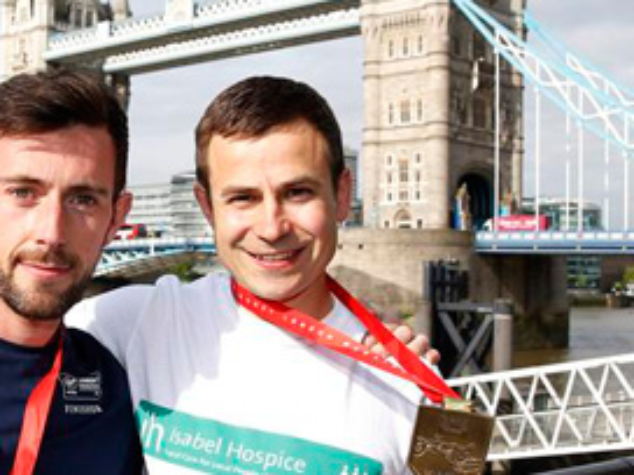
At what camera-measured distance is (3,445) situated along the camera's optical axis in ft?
4.67

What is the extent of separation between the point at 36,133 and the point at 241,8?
45.1 m

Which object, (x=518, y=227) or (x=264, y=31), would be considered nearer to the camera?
(x=518, y=227)

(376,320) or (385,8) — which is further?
(385,8)

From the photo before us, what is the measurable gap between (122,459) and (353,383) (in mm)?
355

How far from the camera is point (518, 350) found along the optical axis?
37.0m

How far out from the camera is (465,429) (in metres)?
1.44

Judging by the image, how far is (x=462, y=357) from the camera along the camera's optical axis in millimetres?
18704

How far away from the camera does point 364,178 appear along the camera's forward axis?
141 ft

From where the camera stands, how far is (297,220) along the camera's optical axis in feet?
5.65

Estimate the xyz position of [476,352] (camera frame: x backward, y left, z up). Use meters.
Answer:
(-19.99, -2.79, -2.04)

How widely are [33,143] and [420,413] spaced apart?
26.1 inches

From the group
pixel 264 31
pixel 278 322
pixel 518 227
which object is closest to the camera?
pixel 278 322

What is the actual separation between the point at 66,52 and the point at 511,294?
27.0 m

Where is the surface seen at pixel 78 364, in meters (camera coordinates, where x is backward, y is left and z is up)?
(-1.58, 0.35, -0.18)

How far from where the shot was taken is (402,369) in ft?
5.31

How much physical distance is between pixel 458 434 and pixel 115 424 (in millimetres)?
492

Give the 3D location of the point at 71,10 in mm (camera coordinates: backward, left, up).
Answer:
(-61535, 13724, 12715)

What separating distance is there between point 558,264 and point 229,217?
3988 centimetres

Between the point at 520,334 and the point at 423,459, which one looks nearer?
the point at 423,459

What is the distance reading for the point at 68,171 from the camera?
1587 mm

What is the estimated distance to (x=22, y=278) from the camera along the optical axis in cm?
149

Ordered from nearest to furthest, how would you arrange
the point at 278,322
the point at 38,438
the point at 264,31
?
the point at 38,438 → the point at 278,322 → the point at 264,31
